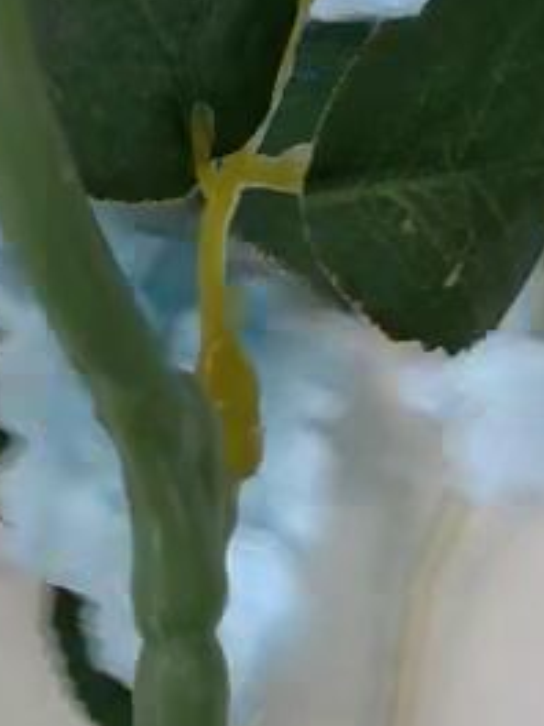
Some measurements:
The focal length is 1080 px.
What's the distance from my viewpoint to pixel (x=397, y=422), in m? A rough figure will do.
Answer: Approximately 0.33 meters.
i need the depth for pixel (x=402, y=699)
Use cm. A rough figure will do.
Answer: I'd estimate 34 centimeters.
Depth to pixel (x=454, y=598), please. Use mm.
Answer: Pixel (x=454, y=598) sits about 331 millimeters away.
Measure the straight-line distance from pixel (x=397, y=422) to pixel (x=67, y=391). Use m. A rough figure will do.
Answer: roughly 0.11 meters
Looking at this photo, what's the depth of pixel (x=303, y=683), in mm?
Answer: 349 millimeters or so.
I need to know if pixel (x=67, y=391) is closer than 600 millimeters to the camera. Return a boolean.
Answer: True
